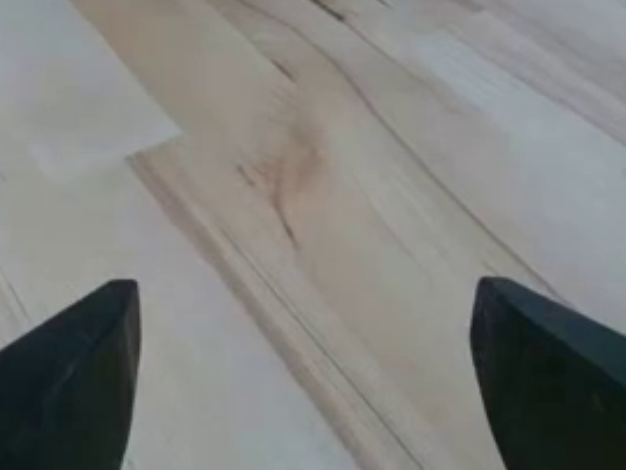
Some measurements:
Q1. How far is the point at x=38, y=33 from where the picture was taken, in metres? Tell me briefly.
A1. Roughly 0.263 metres.

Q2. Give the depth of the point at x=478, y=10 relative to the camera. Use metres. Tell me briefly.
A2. Roughly 0.289 metres from the viewpoint.

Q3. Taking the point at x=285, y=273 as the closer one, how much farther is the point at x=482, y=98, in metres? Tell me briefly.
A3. 0.053 metres more distance.

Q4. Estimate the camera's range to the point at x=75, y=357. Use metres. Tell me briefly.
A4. 0.077 metres.

